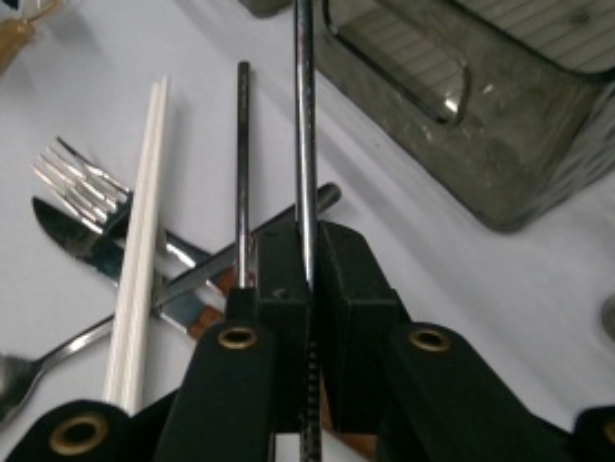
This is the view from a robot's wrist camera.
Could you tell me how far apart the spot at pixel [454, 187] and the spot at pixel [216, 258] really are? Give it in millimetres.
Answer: The distance separating the spot at pixel [454, 187] and the spot at pixel [216, 258] is roughly 99 mm.
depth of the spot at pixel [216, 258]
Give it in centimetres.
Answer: The depth of the spot at pixel [216, 258] is 18.3 cm.
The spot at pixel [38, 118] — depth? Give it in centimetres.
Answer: The spot at pixel [38, 118] lies at roughly 24.5 cm from the camera.
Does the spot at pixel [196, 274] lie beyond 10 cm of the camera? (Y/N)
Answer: Y
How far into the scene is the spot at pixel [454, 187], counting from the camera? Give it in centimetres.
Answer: Relative to the camera, the spot at pixel [454, 187] sits at a depth of 20.1 cm.
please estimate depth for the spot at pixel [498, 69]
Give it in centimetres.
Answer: The distance from the camera to the spot at pixel [498, 69] is 14.9 cm.
